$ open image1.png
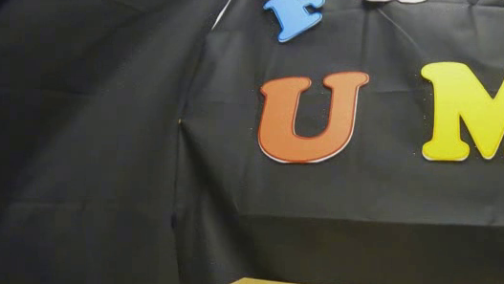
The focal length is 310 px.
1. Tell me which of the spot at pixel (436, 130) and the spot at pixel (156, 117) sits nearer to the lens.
The spot at pixel (436, 130)
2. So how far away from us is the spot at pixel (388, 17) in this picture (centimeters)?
76.7 cm
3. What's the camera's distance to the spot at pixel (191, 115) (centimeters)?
98.2 cm
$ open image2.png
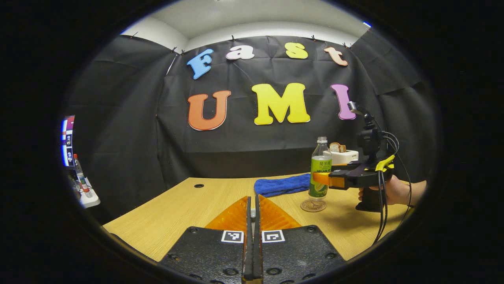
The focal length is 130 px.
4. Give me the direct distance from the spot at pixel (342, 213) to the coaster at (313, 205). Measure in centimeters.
10.6 cm
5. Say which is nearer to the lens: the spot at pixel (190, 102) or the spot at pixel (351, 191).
The spot at pixel (351, 191)
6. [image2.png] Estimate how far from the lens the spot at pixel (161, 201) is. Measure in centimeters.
34.9 cm
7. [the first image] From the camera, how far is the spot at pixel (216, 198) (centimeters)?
85.3 cm
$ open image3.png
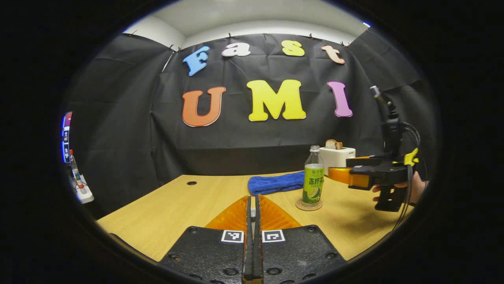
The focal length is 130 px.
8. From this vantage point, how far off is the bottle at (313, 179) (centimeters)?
28.6 cm
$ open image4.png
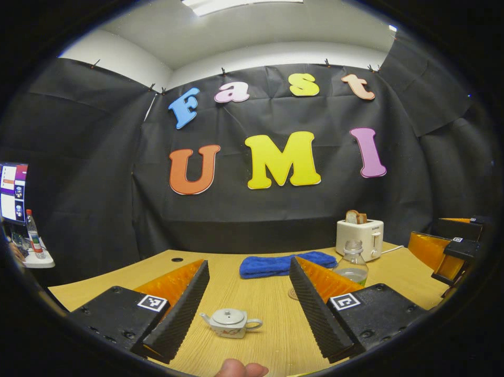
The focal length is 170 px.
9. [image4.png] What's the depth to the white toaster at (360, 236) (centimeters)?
41.6 cm
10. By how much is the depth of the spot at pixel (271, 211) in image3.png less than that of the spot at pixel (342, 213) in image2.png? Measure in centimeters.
13.1 cm
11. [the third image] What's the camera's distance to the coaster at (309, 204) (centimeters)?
29.6 cm
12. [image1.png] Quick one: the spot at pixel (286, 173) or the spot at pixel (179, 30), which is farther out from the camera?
The spot at pixel (179, 30)
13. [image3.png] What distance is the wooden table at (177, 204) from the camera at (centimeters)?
32.2 cm
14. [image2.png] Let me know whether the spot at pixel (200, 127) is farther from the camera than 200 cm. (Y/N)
N
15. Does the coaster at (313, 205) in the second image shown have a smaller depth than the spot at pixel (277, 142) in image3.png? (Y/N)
Y
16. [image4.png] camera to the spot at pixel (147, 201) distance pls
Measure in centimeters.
80.9 cm
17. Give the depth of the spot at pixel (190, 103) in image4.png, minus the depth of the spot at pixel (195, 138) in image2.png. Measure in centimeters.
17.4 cm
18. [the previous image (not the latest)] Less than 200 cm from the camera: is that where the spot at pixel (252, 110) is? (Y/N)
Y
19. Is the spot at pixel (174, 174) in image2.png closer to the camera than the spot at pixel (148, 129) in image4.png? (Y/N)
Y
